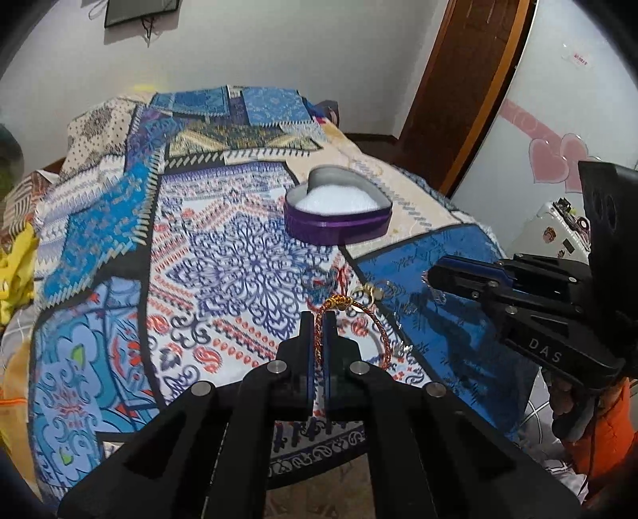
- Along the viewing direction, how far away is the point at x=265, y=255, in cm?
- 20.8 cm
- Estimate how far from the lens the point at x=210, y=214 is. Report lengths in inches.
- 9.2 in
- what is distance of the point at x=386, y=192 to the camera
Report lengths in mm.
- 295 mm
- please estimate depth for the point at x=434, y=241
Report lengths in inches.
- 9.2 in
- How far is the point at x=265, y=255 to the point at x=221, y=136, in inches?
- 9.2 in
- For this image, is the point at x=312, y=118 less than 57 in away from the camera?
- yes
